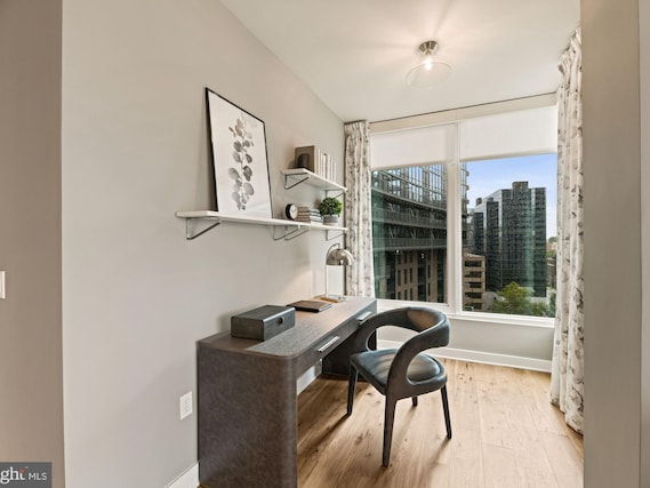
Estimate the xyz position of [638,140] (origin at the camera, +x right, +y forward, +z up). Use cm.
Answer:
(82, 78, 27)

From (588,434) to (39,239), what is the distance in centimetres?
215

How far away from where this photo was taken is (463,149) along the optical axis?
3.27m

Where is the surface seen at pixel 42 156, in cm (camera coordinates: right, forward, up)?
(-103, 119, 32)

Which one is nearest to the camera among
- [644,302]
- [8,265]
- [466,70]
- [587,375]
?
[644,302]

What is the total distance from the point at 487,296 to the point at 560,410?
120cm

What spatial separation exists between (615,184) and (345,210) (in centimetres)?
282

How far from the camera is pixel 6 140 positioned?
4.37 ft

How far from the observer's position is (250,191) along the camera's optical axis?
2025 millimetres

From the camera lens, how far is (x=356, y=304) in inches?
100

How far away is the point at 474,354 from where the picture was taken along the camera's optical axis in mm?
3182

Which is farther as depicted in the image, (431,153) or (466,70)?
(431,153)

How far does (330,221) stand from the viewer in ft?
9.41

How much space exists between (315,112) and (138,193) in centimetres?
206

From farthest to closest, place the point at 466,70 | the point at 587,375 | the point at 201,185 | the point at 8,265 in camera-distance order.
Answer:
the point at 466,70 → the point at 201,185 → the point at 8,265 → the point at 587,375

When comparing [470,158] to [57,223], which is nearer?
[57,223]

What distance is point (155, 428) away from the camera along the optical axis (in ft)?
4.75

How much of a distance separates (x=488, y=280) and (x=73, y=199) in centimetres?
340

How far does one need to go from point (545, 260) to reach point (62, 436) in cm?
363

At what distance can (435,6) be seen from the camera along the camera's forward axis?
1.84 metres

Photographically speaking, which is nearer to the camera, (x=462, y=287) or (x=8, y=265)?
(x=8, y=265)

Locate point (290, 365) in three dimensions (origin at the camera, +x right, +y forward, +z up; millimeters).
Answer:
(-154, 1435, -554)

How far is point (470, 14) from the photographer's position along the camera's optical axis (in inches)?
74.6
